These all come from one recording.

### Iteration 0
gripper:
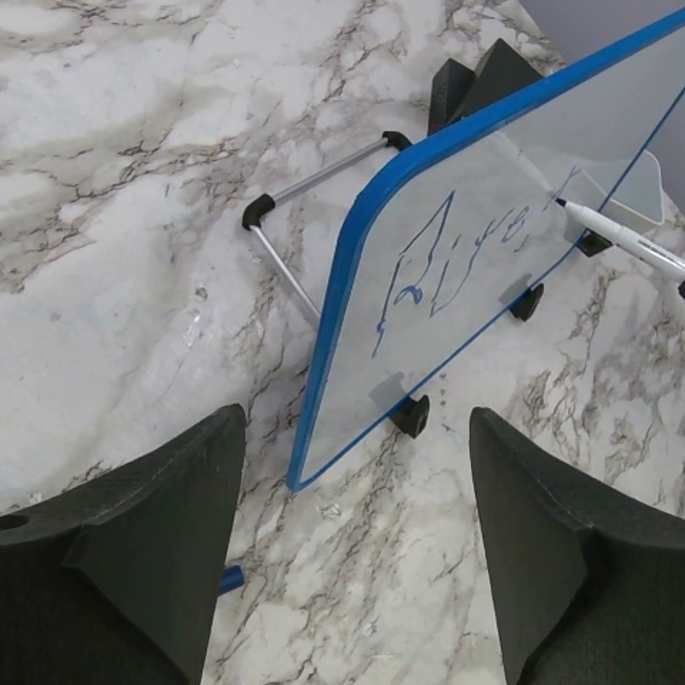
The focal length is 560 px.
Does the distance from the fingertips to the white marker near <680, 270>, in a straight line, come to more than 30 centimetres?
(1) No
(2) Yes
1
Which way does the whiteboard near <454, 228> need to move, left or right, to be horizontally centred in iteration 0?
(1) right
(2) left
2

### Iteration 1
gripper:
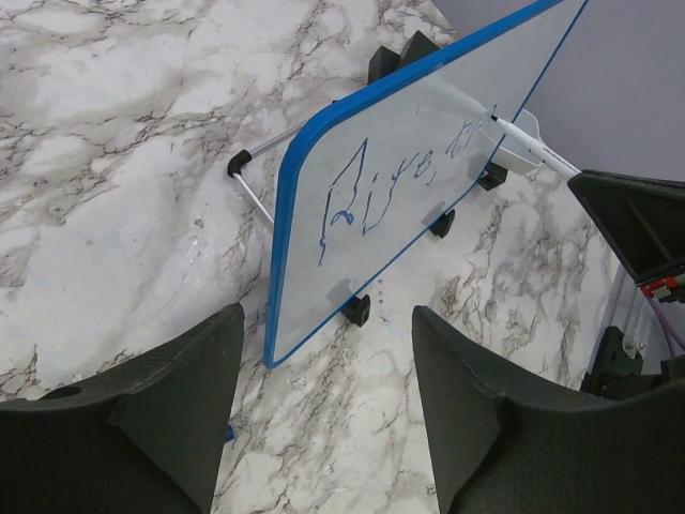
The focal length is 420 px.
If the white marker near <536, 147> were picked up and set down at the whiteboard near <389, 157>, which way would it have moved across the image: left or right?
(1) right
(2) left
2
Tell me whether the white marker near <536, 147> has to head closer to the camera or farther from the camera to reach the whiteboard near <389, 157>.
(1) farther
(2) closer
2
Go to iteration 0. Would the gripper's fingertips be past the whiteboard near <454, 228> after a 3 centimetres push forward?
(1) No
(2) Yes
1
